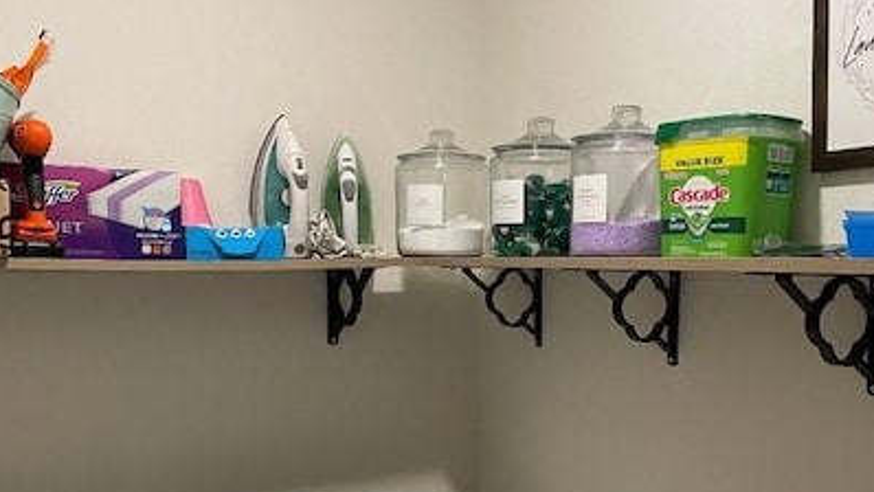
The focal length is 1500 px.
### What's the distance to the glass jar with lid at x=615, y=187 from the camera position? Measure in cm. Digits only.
270.7

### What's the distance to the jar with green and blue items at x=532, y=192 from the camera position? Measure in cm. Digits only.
281.0

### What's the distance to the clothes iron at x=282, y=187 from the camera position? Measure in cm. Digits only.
299.0

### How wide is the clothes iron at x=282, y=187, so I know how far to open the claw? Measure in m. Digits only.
0.118

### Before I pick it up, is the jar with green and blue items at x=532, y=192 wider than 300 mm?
No.

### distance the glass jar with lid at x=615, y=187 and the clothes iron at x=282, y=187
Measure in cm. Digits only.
69.7

